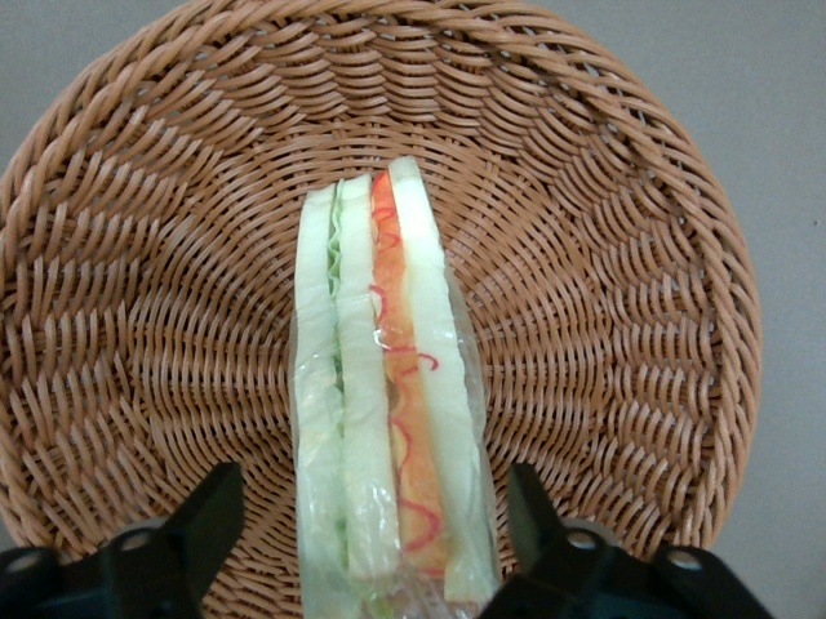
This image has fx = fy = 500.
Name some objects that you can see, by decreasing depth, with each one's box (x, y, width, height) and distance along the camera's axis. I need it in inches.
- brown wicker basket: [0, 0, 760, 618]; 8.2 in
- wrapped sandwich: [290, 157, 208, 462]; 4.8 in

